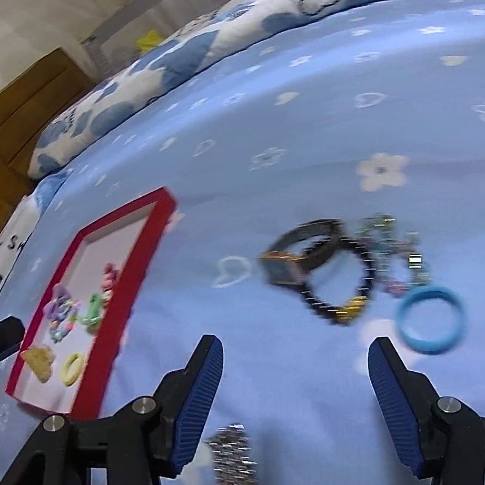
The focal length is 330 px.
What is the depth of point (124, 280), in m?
0.286
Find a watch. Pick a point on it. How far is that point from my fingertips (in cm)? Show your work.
Where the fingertips would meet: pixel (294, 348), depth ~ 12.9 cm
Watch: pixel (286, 269), depth ~ 21.4 cm
Forward = object depth - fingertip depth = 21.4 - 12.9 = 8.5 cm
Right of the fingertips ~ -0.4 cm
Down from the fingertips ~ -3.0 cm
Total distance = sqrt(forward**2 + right**2 + down**2) = sqrt(8.5**2 + (-0.4)**2 + (-3.0)**2) = 9.0 cm
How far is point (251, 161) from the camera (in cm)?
35.8
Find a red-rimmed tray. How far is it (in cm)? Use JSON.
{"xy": [122, 238], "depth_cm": 39.6}
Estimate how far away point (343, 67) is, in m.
0.427
